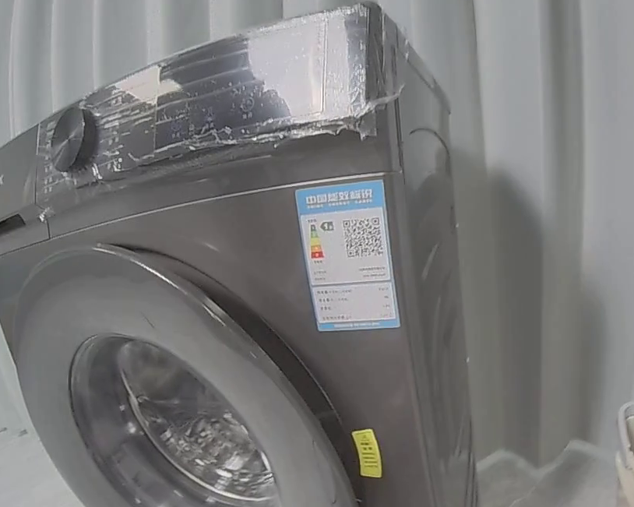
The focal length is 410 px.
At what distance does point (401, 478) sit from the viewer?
0.335 meters

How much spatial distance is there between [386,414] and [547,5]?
0.761m

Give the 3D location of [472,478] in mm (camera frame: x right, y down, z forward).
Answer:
(246, 389, 597)

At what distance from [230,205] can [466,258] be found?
1.919 ft

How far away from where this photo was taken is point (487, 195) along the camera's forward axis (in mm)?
800

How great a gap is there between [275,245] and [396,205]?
0.099 m

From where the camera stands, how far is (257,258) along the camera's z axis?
339 mm

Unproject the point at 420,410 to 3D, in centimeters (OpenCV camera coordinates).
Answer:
(8.1, 13.0, 31.7)

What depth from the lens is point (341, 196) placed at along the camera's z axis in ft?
0.988

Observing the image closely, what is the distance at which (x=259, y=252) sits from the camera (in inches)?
13.29

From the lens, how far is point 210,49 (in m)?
0.328

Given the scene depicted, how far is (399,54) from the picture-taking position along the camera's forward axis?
29.0 cm

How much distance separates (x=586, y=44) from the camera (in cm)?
67.7

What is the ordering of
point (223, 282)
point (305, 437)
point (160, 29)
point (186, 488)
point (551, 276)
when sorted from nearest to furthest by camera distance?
point (305, 437), point (223, 282), point (186, 488), point (551, 276), point (160, 29)

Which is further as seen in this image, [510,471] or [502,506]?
[510,471]

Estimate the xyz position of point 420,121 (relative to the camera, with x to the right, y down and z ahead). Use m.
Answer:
(0.094, -0.132, 0.390)

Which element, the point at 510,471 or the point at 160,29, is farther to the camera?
the point at 160,29

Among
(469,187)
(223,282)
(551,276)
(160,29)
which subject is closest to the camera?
(223,282)

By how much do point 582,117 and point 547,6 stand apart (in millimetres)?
237

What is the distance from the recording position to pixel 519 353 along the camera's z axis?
786 millimetres

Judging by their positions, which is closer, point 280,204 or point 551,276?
point 280,204

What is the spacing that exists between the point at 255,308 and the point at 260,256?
0.045 meters

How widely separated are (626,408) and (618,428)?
44 mm
